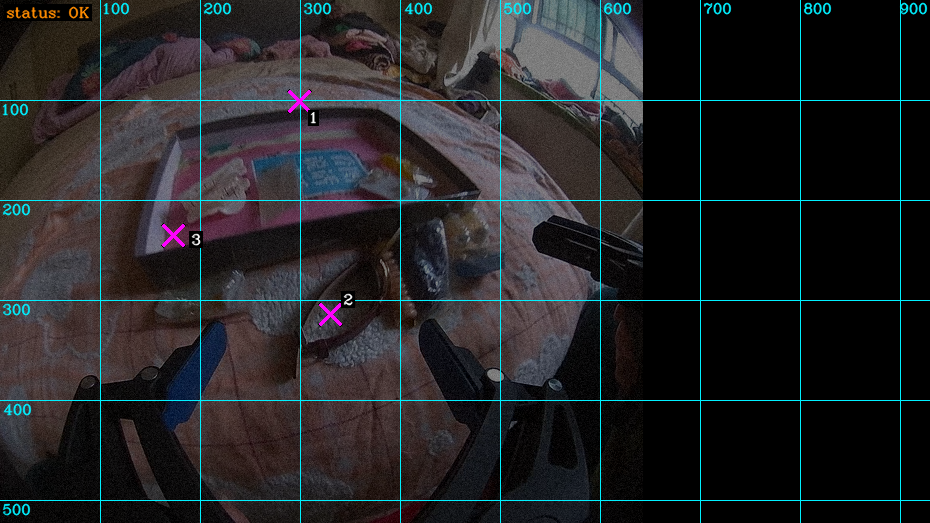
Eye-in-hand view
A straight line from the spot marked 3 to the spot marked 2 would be 5.9 inches long.
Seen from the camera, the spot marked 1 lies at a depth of 17.3 inches.
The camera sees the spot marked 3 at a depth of 7.5 inches.
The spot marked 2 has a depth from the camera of 6.5 inches.
